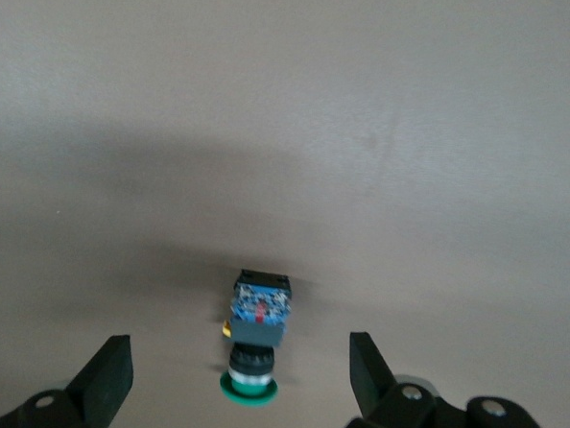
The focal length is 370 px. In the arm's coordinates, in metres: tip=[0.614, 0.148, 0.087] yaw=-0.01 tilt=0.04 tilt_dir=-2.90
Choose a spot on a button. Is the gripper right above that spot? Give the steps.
Button: pixel (258, 335)
Where the gripper would land: (250, 290)
Gap right in the picture ~ 0.005 m
Gap up in the picture ~ -0.027 m
Picture right, in the arm's axes = (cos(yaw), sin(yaw)) = (cos(-0.01), sin(-0.01)) = (1.000, -0.010)
Picture up, in the arm's axes = (-sin(yaw), cos(yaw)) = (0.010, 1.000)
Move = gap right * picture right + gap up * picture up = 0.005 * (1.000, -0.010) + (-0.027) * (0.010, 1.000) = (0.005, -0.027) m
Goal = tip + move = (0.614, 0.148) + (0.005, -0.027) = (0.619, 0.121) m
Distance to move = sqrt(0.005**2 + (-0.027)**2) = 0.027 m
Lined up (within 0.02 m)? 0.027 >= 0.02, so no
